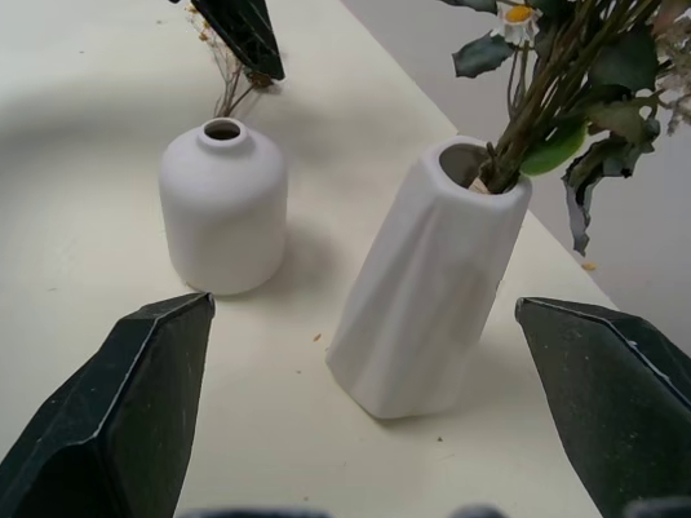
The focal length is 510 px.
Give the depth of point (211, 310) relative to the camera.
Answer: 10.2cm
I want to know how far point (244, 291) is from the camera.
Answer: 30.7cm
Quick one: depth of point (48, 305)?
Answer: 28.3cm
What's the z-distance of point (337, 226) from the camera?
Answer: 36.3cm
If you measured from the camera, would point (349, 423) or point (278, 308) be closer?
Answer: point (349, 423)
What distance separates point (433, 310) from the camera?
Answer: 21.4cm
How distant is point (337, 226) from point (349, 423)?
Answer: 14.4cm
